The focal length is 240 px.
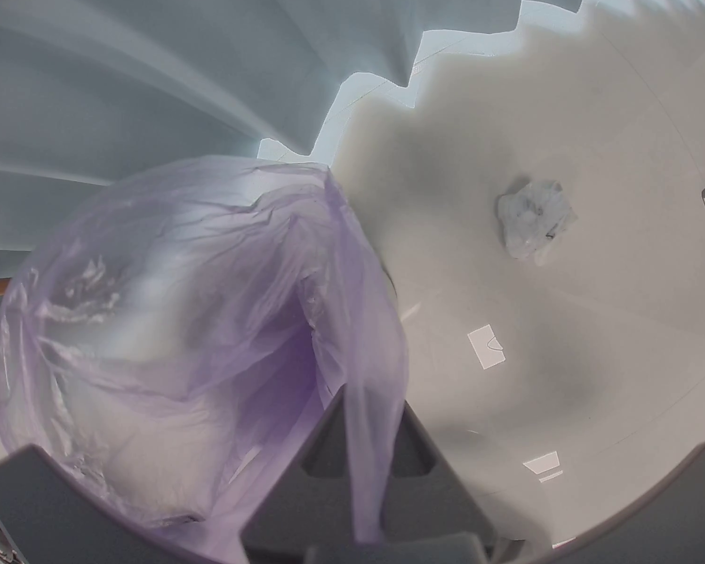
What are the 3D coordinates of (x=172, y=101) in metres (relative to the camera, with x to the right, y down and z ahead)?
(-0.276, -0.259, 0.260)

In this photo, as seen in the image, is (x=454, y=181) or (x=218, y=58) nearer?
(x=218, y=58)

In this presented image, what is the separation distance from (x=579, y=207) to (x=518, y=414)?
0.34m

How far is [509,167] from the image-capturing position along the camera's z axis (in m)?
0.31

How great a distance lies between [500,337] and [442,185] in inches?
10.18

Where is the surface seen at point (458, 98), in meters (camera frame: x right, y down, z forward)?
(0.180, -0.313, 0.326)

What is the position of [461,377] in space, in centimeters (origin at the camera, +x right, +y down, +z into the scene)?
(17.7, 16.0, 36.8)

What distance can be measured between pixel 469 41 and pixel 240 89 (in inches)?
16.71

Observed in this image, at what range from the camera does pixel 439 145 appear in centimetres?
35.1

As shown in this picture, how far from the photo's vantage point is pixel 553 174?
28.0cm

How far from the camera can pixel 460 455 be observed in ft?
1.21

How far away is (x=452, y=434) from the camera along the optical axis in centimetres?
37.7

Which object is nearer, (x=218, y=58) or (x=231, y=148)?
(x=218, y=58)

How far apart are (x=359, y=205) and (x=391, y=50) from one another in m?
0.26

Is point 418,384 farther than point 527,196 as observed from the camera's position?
Yes

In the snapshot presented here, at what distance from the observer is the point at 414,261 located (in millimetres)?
387

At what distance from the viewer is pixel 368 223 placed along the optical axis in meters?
0.41

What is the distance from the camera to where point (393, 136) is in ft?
1.25

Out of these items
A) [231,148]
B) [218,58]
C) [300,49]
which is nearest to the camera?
[218,58]

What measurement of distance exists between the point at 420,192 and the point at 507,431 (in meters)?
0.43

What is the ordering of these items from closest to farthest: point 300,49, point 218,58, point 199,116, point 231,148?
point 218,58 → point 300,49 → point 199,116 → point 231,148

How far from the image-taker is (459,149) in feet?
1.11

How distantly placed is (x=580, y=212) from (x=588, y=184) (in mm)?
48
